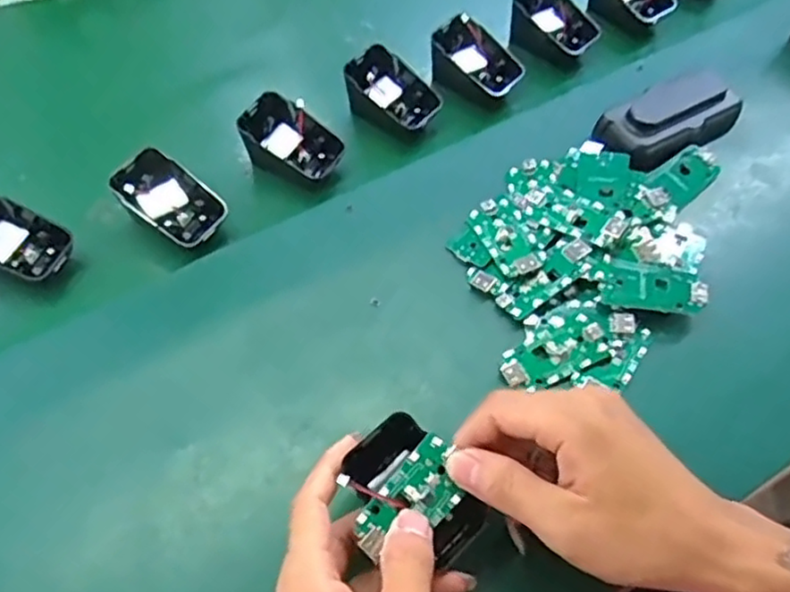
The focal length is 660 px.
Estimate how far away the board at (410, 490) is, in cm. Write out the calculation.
Edge pixels: (358, 546), (459, 489)
True size ~ 5.3 cm
Size in pixels = sqrt((459 - 358)**2 + (546 - 489)**2) = 116 px
Distance = focal length * true size / size in pixels = 660 * 5.3 / 116 = 30.2 cm
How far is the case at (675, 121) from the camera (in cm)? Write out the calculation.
Edge pixels: (607, 150), (732, 90)
True size ~ 10.0 cm
Size in pixels = sqrt((732 - 607)**2 + (150 - 90)**2) = 139 px
Distance = focal length * true size / size in pixels = 660 * 10.0 / 139 = 47.5 cm
